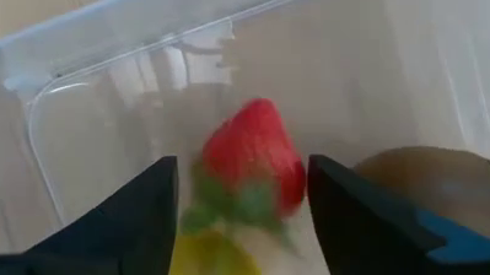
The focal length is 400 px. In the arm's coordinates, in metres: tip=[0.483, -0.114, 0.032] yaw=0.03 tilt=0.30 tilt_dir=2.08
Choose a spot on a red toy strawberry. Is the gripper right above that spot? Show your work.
Red toy strawberry: pixel (253, 158)
Spot straight below the gripper: (248, 171)
Offset right in the picture: about 0.001 m
Offset up in the picture: about 0.004 m
Picture right, in the arm's axes = (cos(yaw), sin(yaw)) = (cos(0.03), sin(0.03)) = (1.000, 0.030)
Picture up, in the arm's axes = (-sin(yaw), cos(yaw)) = (-0.030, 1.000)
Move = offset right * picture right + offset up * picture up = 0.001 * (1.000, 0.030) + 0.004 * (-0.030, 1.000) = (0.001, 0.004) m
Target = tip + move = (0.483, -0.114) + (0.001, 0.004) = (0.484, -0.110) m
Distance to move = sqrt(0.001^2 + 0.004^2) = 0.004 m
Lined up (within 0.02 m)? 0.004 < 0.02, so yes
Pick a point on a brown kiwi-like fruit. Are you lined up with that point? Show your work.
Brown kiwi-like fruit: pixel (436, 183)
Spot straight below the gripper: (248, 171)
Offset right in the picture: about 0.047 m
Offset up in the picture: about 0.000 m
Picture right, in the arm's axes = (cos(yaw), sin(yaw)) = (cos(0.03), sin(0.03)) = (1.000, 0.030)
Picture up, in the arm's axes = (-sin(yaw), cos(yaw)) = (-0.030, 1.000)
Move = offset right * picture right + offset up * picture up = 0.047 * (1.000, 0.030) + 0.000 * (-0.030, 1.000) = (0.047, 0.001) m
Target = tip + move = (0.483, -0.114) + (0.047, 0.001) = (0.530, -0.113) m
Distance to move = sqrt(0.047^2 + 0.001^2) = 0.047 m
Lined up (within 0.02 m)? 0.047 >= 0.02, so no
